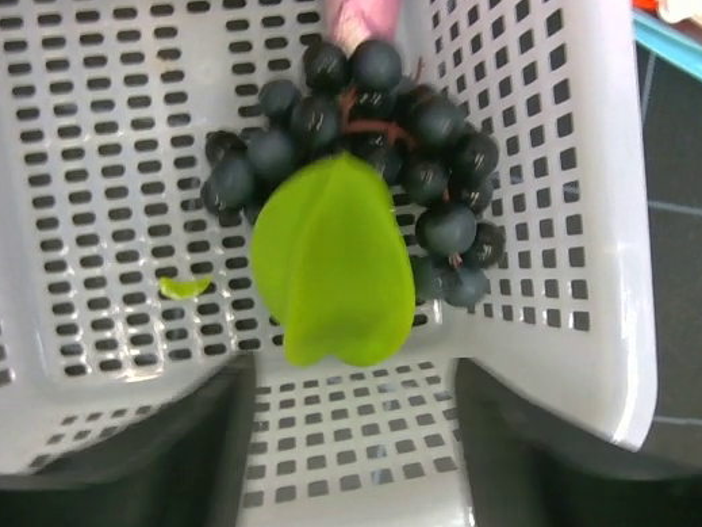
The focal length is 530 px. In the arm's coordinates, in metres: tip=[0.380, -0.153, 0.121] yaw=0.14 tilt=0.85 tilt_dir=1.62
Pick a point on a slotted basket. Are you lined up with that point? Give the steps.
Slotted basket: at (83, 87)
Spot straight below the gripper: (345, 351)
Offset right in the picture ≈ -0.110 m
Offset up in the picture ≈ 0.109 m
Picture right, in the arm's axes = (cos(yaw), sin(yaw)) = (cos(0.14), sin(0.14)) = (0.990, 0.140)
Picture up, in the arm's axes = (-sin(yaw), cos(yaw)) = (-0.140, 0.990)
Move = offset right × picture right + offset up × picture up = -0.110 × (0.990, 0.140) + 0.109 × (-0.140, 0.990) = (-0.124, 0.093) m
New position = tip + move = (0.380, -0.153) + (-0.124, 0.093) = (0.256, -0.060) m
Length of the move = √((-0.124)² + 0.093²) = 0.155 m
Lined up (within 0.02 m)? 0.155 ≥ 0.02, so no
